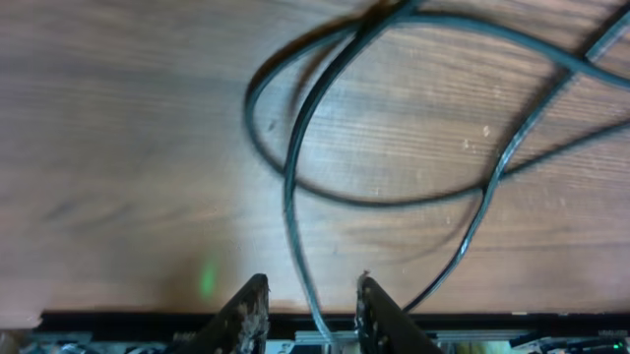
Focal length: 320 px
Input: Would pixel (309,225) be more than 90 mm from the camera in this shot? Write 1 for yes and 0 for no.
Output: 1
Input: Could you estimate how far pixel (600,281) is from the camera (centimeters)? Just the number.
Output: 31.3
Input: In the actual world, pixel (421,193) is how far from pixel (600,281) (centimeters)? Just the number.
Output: 27.5
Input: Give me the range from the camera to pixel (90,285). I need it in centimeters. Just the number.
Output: 26.6
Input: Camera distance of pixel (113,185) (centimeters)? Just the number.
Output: 16.3
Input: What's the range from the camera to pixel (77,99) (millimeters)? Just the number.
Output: 121
